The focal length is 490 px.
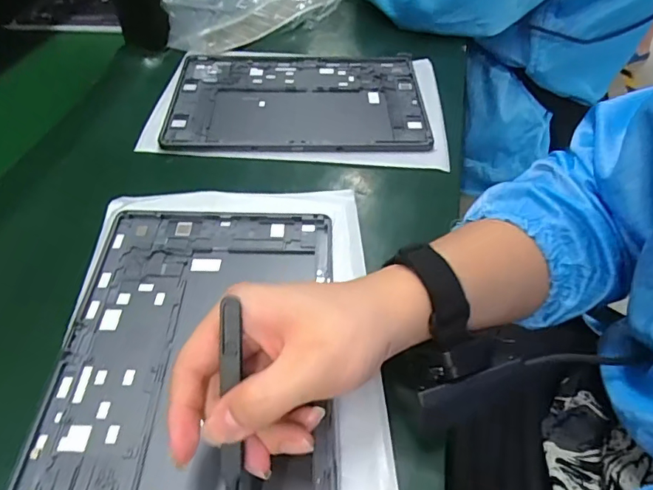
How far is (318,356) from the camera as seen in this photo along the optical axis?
221 mm

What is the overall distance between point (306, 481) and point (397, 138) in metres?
0.320

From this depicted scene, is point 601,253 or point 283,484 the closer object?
point 283,484

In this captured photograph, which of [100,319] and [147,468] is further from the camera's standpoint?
[100,319]

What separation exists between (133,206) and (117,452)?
0.638 ft

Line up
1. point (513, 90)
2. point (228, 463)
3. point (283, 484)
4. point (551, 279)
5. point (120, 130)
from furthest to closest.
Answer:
1. point (513, 90)
2. point (120, 130)
3. point (551, 279)
4. point (283, 484)
5. point (228, 463)

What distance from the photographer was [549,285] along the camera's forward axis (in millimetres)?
311

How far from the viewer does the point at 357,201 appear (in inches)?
16.41

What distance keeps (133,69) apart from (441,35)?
37.7 centimetres

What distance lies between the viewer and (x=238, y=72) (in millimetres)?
552

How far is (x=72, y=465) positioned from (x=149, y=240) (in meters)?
0.165

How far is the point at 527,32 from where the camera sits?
0.682 meters

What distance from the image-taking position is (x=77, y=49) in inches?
24.40

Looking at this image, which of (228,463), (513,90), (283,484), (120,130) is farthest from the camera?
(513,90)

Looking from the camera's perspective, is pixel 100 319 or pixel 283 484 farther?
pixel 100 319

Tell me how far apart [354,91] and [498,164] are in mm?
389

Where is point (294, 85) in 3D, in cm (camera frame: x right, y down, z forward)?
(-3.5, -17.5, 53.8)

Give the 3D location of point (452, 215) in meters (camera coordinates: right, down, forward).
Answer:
(0.107, -0.025, 0.417)

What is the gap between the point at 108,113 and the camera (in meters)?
0.544

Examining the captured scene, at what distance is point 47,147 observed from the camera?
0.521 m

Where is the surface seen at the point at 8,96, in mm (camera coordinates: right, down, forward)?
(-372, -174, 574)

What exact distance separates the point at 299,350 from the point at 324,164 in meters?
0.254

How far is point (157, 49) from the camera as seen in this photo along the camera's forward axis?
23.25 inches
